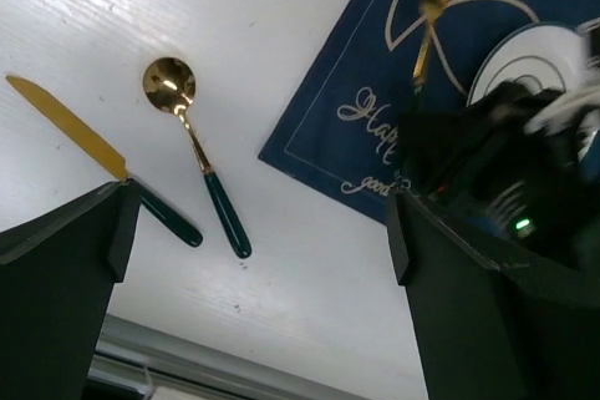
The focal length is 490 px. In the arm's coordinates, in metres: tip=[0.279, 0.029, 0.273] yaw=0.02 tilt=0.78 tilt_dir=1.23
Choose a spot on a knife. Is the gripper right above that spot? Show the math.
Knife: pixel (64, 119)
Going straight down, the gripper lands at: (163, 112)
Offset right in the picture: about -0.074 m
Offset up in the picture: about -0.004 m
Picture right, in the arm's axes = (cos(yaw), sin(yaw)) = (cos(0.02), sin(0.02)) = (1.000, 0.020)
Picture up, in the arm's axes = (-sin(yaw), cos(yaw)) = (-0.020, 1.000)
Move = offset right * picture right + offset up * picture up = -0.074 * (1.000, 0.020) + (-0.004) * (-0.020, 1.000) = (-0.074, -0.005) m
Goal = tip + move = (0.279, 0.029) + (-0.074, -0.005) = (0.205, 0.024) m
Length of the move = sqrt((-0.074)^2 + (-0.005)^2) = 0.074 m
Lined up (within 0.02 m)? 0.074 >= 0.02, so no
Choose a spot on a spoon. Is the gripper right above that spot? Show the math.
Spoon: pixel (169, 81)
Going straight down, the gripper lands at: (163, 112)
Offset right in the picture: about 0.004 m
Offset up in the picture: about 0.024 m
Picture right, in the arm's axes = (cos(yaw), sin(yaw)) = (cos(0.02), sin(0.02)) = (1.000, 0.020)
Picture up, in the arm's axes = (-sin(yaw), cos(yaw)) = (-0.020, 1.000)
Move = offset right * picture right + offset up * picture up = 0.004 * (1.000, 0.020) + 0.024 * (-0.020, 1.000) = (0.004, 0.024) m
Goal = tip + move = (0.279, 0.029) + (0.004, 0.024) = (0.283, 0.053) m
Length of the move = sqrt(0.004^2 + 0.024^2) = 0.024 m
Lined up (within 0.02 m)? 0.024 >= 0.02, so no
